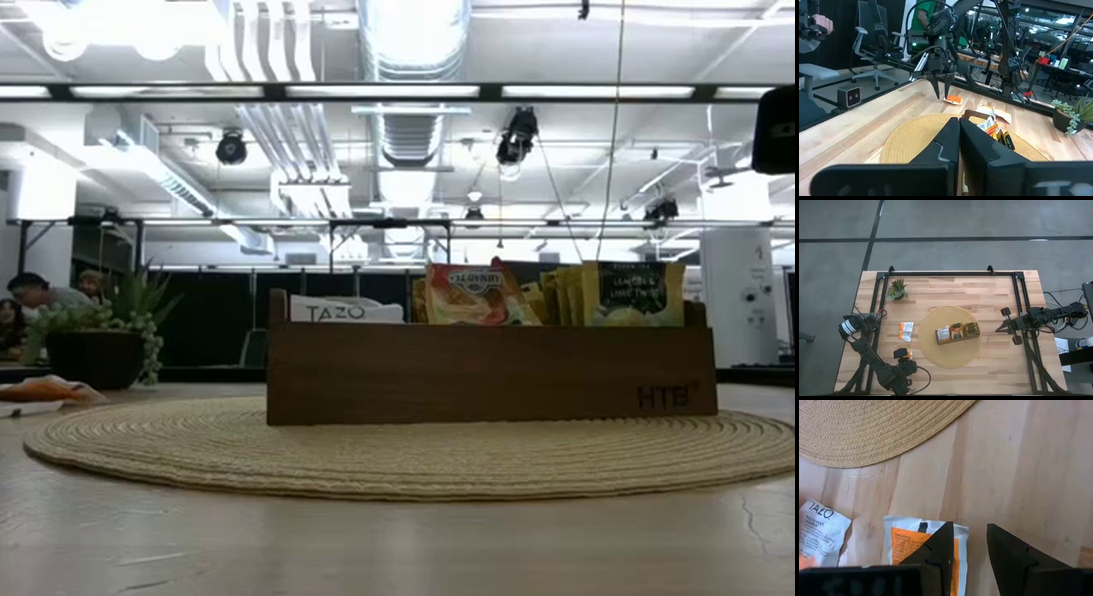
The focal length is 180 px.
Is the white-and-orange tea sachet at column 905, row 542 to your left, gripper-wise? yes
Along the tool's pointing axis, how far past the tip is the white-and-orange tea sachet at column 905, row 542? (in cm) 1.8 centimeters
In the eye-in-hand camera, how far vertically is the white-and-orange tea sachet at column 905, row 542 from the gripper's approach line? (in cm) 2.2 centimeters down
